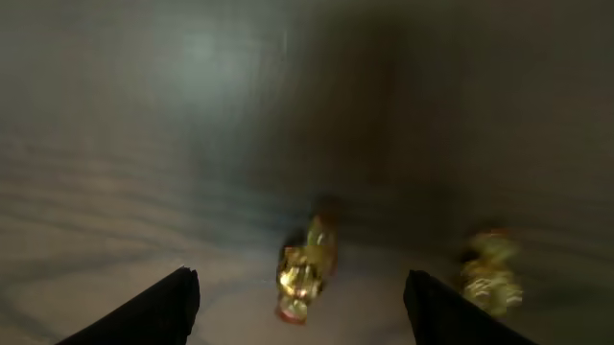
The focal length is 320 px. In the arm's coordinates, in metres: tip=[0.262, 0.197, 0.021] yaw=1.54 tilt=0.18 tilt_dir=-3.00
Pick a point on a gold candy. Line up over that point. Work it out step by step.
Gold candy: at (305, 266)
Going straight down, the gripper lands at: (310, 216)
Gap right in the picture ≈ 0.000 m
Gap up in the picture ≈ -0.017 m
Picture right, in the arm's axes = (cos(yaw), sin(yaw)) = (cos(1.54), sin(1.54)) = (0.031, 1.000)
Picture up, in the arm's axes = (-sin(yaw), cos(yaw)) = (-1.000, 0.031)
Move = gap right × picture right + gap up × picture up = 0.000 × (0.031, 1.000) + (-0.017) × (-1.000, 0.031) = (0.017, -0.001) m
Goal = tip + move = (0.262, 0.197) + (0.017, -0.001) = (0.279, 0.196) m
Length of the move = √(0.017² + (-0.001)²) = 0.017 m
Lined up before moving (within 0.02 m)? 0.017 < 0.02, so yes
